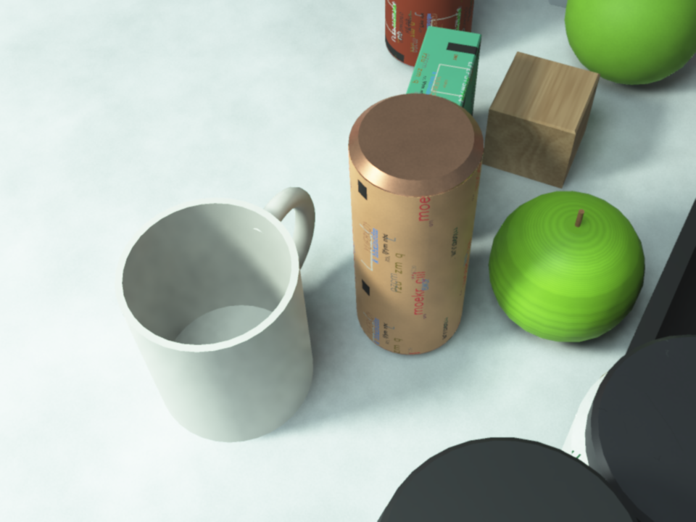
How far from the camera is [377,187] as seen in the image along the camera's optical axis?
34.6 centimetres

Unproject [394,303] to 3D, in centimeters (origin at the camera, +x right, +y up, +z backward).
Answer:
(2.1, -1.9, -40.9)

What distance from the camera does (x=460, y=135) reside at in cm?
35.3

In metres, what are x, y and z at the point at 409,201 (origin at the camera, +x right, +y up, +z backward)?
(0.023, 0.022, -0.345)

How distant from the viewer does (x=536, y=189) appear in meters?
0.506

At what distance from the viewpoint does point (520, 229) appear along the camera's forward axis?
41.8 centimetres

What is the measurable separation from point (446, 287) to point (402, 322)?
3.1 cm

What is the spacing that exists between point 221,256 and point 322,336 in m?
0.068

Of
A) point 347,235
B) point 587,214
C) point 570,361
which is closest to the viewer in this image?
point 587,214

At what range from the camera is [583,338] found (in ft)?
1.394

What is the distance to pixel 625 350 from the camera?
0.448 m

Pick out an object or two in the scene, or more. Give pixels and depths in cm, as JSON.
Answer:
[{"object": "block", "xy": [539, 119], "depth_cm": 47.3}]

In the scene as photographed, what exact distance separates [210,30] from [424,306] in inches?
10.82

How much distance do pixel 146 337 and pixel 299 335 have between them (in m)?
0.069

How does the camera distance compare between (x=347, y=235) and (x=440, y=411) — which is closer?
(x=440, y=411)

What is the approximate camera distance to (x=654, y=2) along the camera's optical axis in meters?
0.489

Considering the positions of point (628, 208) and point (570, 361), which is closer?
point (570, 361)

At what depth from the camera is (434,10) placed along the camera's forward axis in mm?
518
